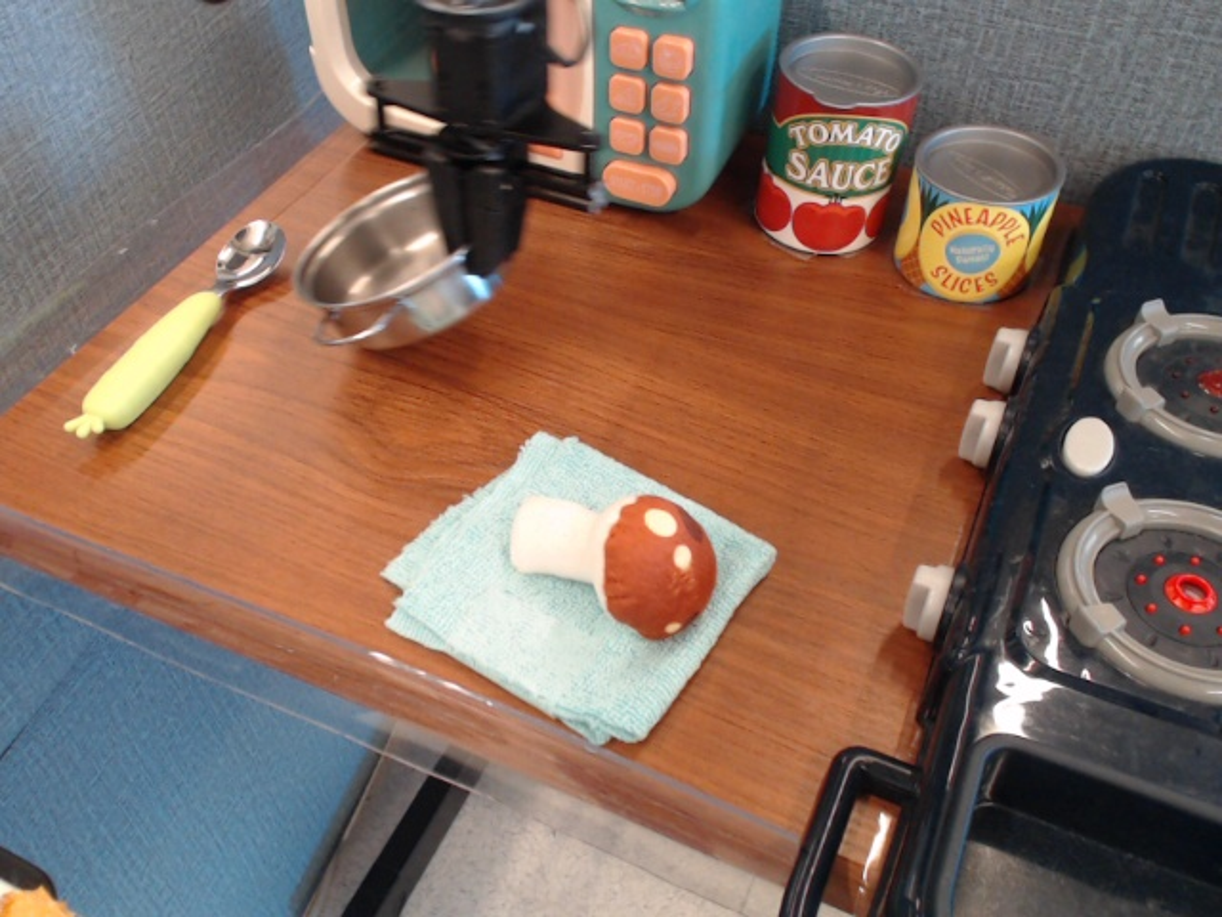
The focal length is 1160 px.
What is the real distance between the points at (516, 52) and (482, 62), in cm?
1.5
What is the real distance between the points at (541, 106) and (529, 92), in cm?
0.9
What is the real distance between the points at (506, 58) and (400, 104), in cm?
5.4
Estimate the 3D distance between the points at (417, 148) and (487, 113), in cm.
4.6
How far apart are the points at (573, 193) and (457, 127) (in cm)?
5.0
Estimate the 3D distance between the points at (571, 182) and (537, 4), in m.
0.065
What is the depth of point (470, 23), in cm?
40.6
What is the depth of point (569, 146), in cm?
42.9
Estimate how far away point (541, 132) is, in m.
0.435
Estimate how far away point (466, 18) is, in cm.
40.5
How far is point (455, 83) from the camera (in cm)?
43.1
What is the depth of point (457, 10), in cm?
40.4
